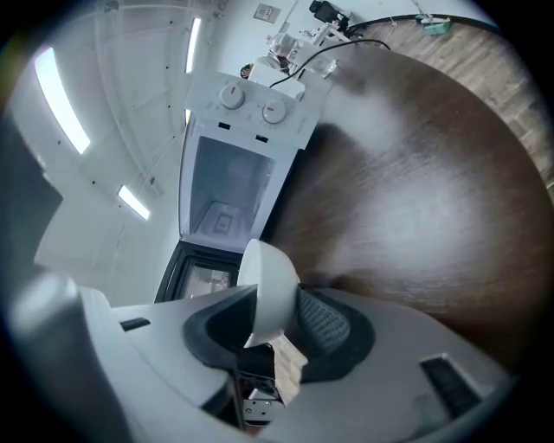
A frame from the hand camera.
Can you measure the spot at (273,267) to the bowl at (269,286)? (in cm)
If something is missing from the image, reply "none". I'd say 1.6 centimetres.
